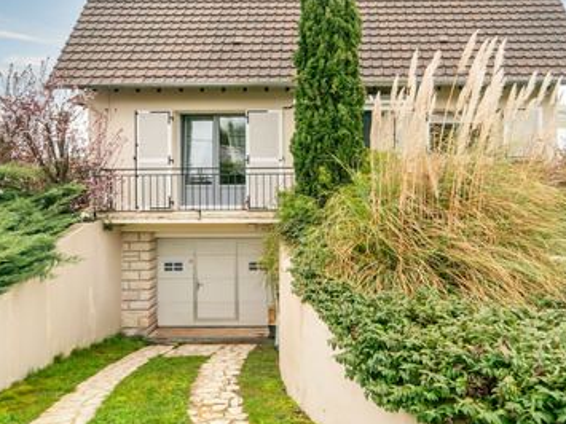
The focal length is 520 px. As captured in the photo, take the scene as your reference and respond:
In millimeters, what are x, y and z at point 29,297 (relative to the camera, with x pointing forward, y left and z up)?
(6431, 2889, -960)

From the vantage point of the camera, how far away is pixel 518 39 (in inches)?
360

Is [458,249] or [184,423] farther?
[184,423]

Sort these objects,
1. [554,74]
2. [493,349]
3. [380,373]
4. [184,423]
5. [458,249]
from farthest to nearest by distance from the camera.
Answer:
1. [554,74]
2. [184,423]
3. [458,249]
4. [380,373]
5. [493,349]

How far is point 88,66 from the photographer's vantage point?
9.66 metres

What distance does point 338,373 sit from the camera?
396 cm

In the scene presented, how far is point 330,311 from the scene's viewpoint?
12.4 feet

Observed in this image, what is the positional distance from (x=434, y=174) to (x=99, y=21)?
9025 millimetres

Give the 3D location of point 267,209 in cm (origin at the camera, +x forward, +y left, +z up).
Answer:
(865, 22, 6)

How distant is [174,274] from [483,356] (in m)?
8.09

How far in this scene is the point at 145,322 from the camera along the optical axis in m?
9.73

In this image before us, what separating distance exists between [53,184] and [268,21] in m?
5.03

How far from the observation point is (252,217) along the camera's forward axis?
8546mm

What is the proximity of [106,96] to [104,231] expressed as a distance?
2.61 metres

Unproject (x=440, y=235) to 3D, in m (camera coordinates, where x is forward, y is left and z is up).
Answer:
(3.69, -1.16, -0.16)

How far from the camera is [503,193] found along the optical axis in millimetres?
3859

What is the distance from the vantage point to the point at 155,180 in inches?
377

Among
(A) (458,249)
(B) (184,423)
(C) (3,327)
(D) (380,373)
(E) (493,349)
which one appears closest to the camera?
(E) (493,349)

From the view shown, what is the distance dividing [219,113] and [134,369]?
4.75 m

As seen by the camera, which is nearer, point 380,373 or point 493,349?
point 493,349

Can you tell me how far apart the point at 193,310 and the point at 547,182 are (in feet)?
23.6

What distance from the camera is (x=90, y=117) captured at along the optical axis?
964 centimetres

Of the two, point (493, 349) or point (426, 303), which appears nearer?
point (493, 349)
